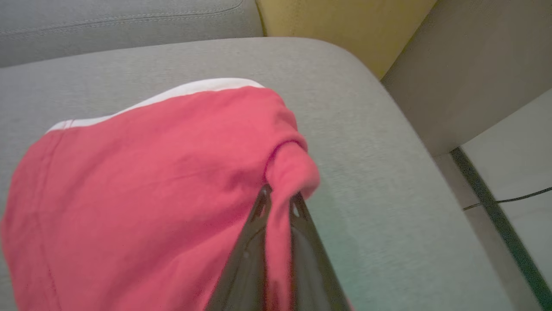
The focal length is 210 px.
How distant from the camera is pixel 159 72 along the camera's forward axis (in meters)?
0.216

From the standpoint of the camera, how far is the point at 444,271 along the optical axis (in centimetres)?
16.0

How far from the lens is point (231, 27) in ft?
1.161

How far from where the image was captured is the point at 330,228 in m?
0.160

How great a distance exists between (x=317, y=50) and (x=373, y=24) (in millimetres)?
192

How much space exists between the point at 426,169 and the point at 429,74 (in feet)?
1.284

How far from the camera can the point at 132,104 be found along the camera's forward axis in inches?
7.50

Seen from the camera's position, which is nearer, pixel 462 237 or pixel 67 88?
pixel 462 237

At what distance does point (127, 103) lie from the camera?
191 mm

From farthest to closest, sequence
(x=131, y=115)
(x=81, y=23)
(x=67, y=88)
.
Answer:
(x=81, y=23) → (x=67, y=88) → (x=131, y=115)

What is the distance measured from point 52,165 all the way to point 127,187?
6.2 cm

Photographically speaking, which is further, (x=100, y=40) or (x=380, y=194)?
(x=100, y=40)

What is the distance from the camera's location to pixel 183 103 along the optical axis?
0.509 ft

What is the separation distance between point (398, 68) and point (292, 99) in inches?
17.32

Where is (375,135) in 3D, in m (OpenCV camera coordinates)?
(0.098, -0.038, 0.209)

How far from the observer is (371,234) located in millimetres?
163

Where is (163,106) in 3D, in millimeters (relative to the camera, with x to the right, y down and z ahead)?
(-83, -49, 155)

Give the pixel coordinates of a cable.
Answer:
[517,199]
